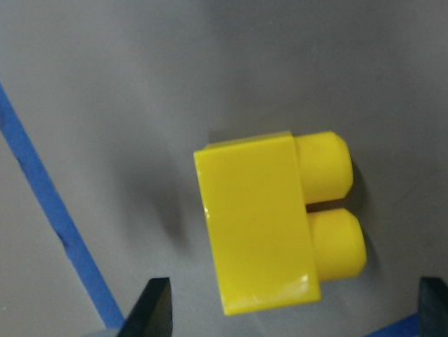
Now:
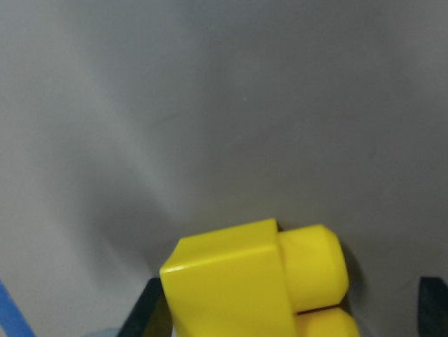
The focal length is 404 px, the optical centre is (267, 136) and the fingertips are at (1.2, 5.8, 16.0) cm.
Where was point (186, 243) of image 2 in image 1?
[214, 144]
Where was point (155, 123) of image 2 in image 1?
[176, 49]
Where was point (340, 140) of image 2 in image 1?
[351, 63]
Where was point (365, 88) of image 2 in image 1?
[376, 19]
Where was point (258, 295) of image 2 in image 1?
[276, 182]
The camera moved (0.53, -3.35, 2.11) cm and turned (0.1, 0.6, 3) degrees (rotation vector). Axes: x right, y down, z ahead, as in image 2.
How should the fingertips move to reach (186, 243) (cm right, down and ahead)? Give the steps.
Same point in image 1: (214, 144)
Lens distortion: small
Corrected for the turn = (214, 144) rotated by (-0.1, -0.6, -3) degrees = (210, 148)
Disparity in y = 148 - 243 = -95 px
Pixels from centre = 148 - 136 = 12 px
Depth = (focal length × move down - pixels from centre × move ahead) / disparity = (404 × (-3.35) - 12 × 2.11) / (-95) = (-1353.4 - 25.32) / (-95) = -1378.72 / (-95) = 14.5 cm
Right of the camera = (x - centre x) × depth / focal length = (186 - 267) × 14.5 / 404 = -2.9 cm
Down from the camera = (y - centre y) × depth / focal length = (243 - 136) × 14.5 / 404 = 3.8 cm
Offset = (right, down, depth) - fingertips = (-2.9, 3.8, 14.5) - (1.2, 5.8, 16.0) = (-4.1, -2.0, -1.5) cm
Between the fingers? no
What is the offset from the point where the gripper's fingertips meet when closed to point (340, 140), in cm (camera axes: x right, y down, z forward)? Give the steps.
Same point in image 1: (351, 63)
Lens distortion: small
Corrected for the turn = (351, 63) rotated by (-0.1, -0.6, -3) degrees = (343, 60)
Disparity in y = 60 - 140 = -80 px
Pixels from centre = 60 - 136 = -76 px
Depth = (focal length × move down - pixels from centre × move ahead) / disparity = (404 × (-3.35) - (-76) × 2.11) / (-80) = (-1353.4 - (-160.36)) / (-80) = -1193.04 / (-80) = 14.9 cm
Right of the camera = (x - centre x) × depth / focal length = (340 - 267) × 14.9 / 404 = 2.7 cm
Down from the camera = (y - centre y) × depth / focal length = (140 - 136) × 14.9 / 404 = 0.1 cm
Offset = (right, down, depth) - fingertips = (2.7, 0.1, 14.9) - (1.2, 5.8, 16.0) = (1.5, -5.7, -1.1) cm
Between the fingers? no
